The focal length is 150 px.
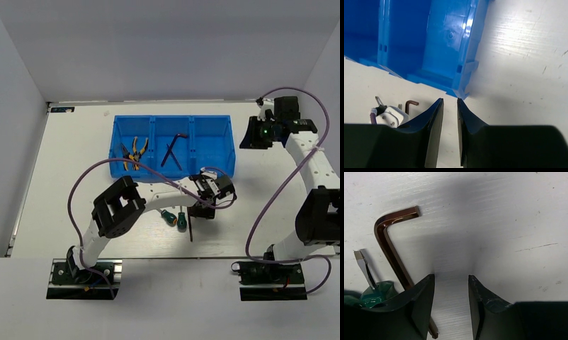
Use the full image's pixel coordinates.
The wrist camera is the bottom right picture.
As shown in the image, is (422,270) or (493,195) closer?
(493,195)

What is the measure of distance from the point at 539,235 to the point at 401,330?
129 millimetres

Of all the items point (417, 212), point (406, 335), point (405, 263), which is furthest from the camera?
point (405, 263)

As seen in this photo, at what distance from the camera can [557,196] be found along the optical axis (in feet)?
0.385

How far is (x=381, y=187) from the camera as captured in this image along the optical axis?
0.109 metres

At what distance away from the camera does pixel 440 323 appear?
187 mm

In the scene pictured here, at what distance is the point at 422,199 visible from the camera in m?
0.115

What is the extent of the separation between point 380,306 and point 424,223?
72 millimetres

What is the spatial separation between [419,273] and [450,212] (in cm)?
6.5

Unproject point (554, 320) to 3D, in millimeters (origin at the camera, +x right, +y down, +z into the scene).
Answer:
(21, 13, 31)

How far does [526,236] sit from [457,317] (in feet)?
0.391

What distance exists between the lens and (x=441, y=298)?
0.165 meters

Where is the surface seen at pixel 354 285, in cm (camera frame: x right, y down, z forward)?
(-10.2, 2.9, 15.1)

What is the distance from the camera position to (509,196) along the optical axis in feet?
0.382

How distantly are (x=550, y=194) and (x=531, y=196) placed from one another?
1.5cm

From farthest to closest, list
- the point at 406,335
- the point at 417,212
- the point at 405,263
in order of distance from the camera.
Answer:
the point at 405,263
the point at 417,212
the point at 406,335

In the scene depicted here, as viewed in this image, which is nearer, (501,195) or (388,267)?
(501,195)

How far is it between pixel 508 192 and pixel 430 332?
177 mm

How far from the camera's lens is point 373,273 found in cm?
14.5

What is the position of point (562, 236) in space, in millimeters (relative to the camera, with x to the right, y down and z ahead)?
(94, -17, 134)

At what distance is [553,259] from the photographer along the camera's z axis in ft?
0.479

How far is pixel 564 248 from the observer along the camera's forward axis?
0.460 ft

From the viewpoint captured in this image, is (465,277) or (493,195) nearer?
(493,195)
